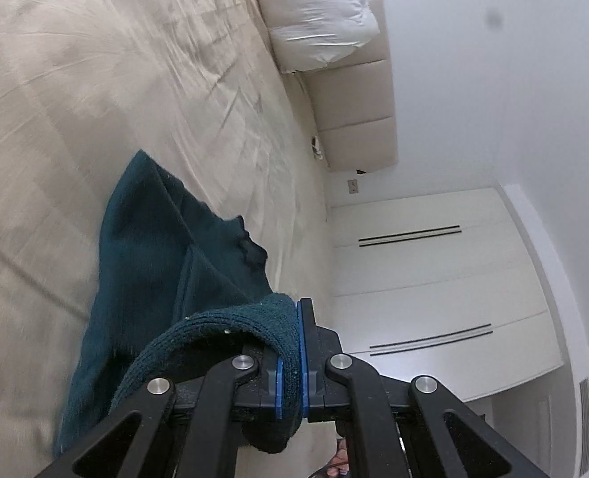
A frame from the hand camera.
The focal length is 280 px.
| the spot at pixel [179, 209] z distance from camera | 250 millimeters |
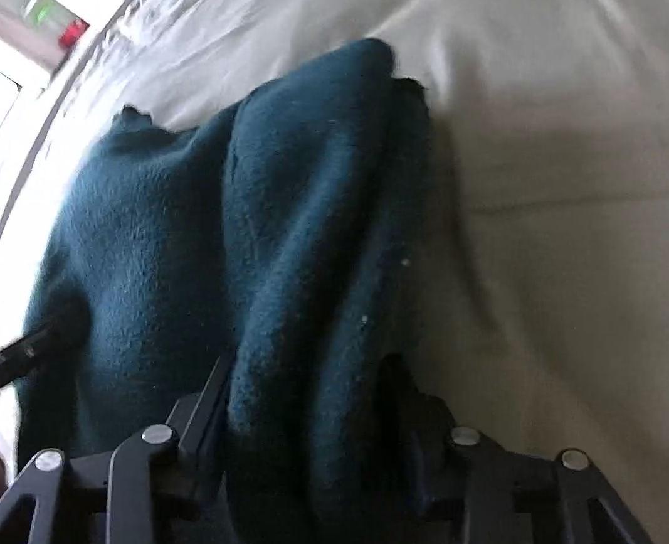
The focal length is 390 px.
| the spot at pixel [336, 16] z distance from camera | 206 millimeters |
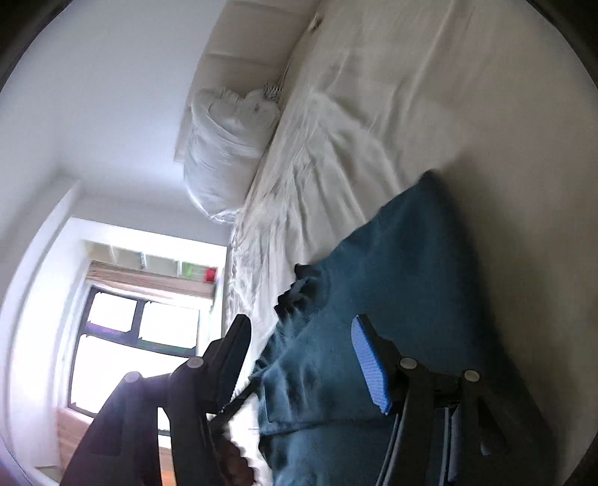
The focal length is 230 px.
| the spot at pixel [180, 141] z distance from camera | 1569 millimeters |
